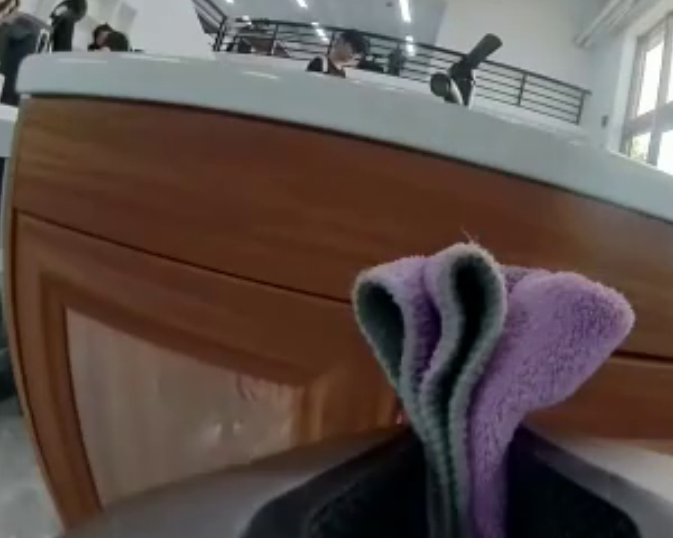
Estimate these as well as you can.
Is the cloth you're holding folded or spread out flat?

Folded and bunched up.

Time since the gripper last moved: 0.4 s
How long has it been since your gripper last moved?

0.4 s

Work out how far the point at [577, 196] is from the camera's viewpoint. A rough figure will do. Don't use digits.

five inches

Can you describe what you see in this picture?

A gripper holds a fuzzy purple and grey cloth in front of a brown wooden cabinet with a white top, with people and a black railing in the background of a bright room.

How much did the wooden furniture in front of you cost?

Can't tell from the photo.

